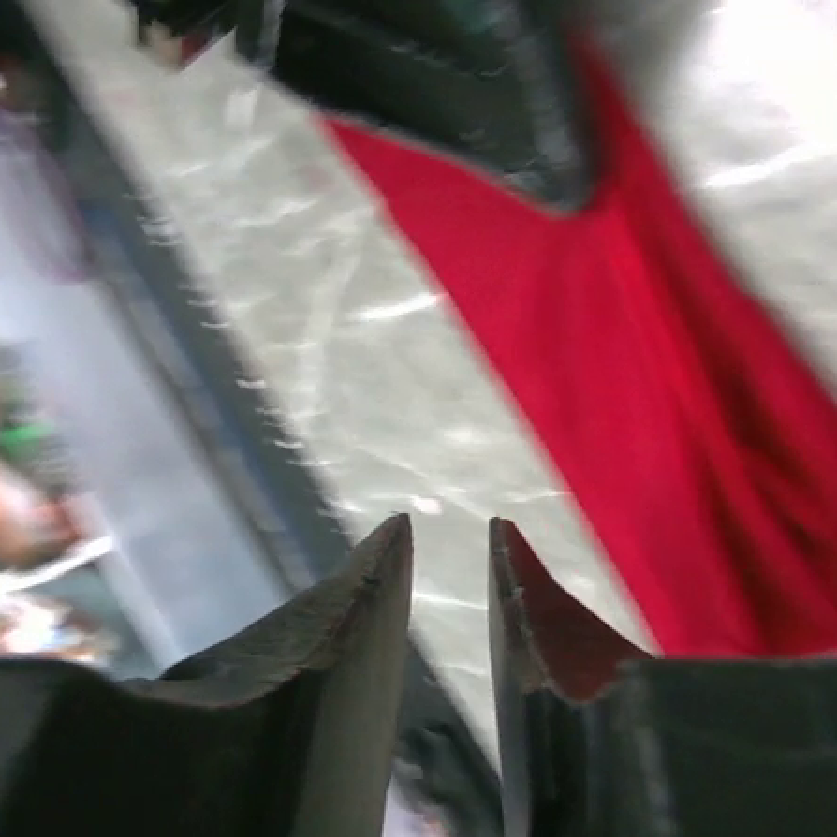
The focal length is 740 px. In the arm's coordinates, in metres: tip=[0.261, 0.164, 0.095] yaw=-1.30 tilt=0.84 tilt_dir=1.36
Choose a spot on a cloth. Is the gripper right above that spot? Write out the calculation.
Cloth: pixel (761, 532)
Where the gripper would land: (643, 421)
Offset right in the image ≈ 0.037 m
Offset up in the image ≈ -0.016 m
Image right, in the arm's axes = (cos(yaw), sin(yaw)) = (cos(-1.30), sin(-1.30)) = (0.267, -0.964)
Image up, in the arm's axes = (-sin(yaw), cos(yaw)) = (0.964, 0.267)
Move = offset right · image right + offset up · image up = 0.037 · (0.267, -0.964) + (-0.016) · (0.964, 0.267) = (-0.006, -0.040) m
Target = tip + move = (0.261, 0.164) + (-0.006, -0.040) = (0.255, 0.124) m
Length of the move = √((-0.006)² + (-0.040)²) = 0.040 m
Lined up (within 0.02 m)? 0.040 ≥ 0.02, so no
